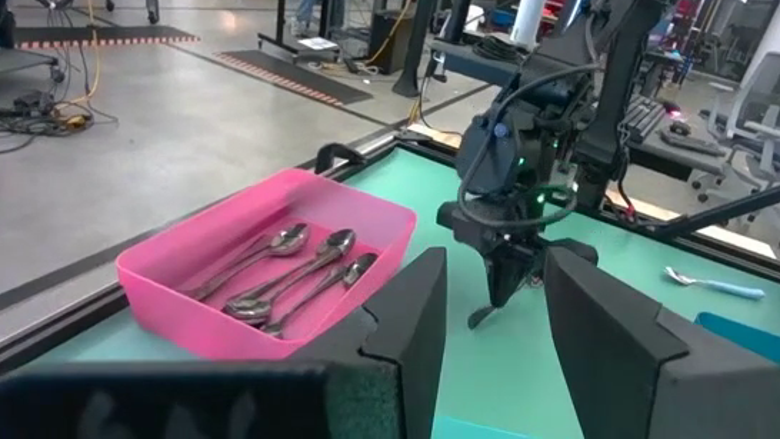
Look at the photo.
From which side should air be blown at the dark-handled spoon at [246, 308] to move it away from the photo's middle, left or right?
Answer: right
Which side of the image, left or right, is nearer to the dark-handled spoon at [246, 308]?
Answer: left
